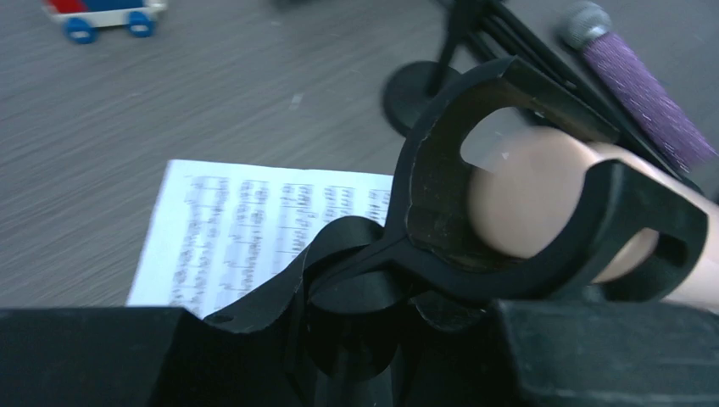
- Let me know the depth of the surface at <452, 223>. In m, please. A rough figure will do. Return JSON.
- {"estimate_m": 0.09}
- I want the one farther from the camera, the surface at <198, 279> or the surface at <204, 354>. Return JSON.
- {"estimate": "surface at <198, 279>"}
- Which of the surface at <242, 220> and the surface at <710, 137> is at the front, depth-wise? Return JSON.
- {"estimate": "surface at <242, 220>"}
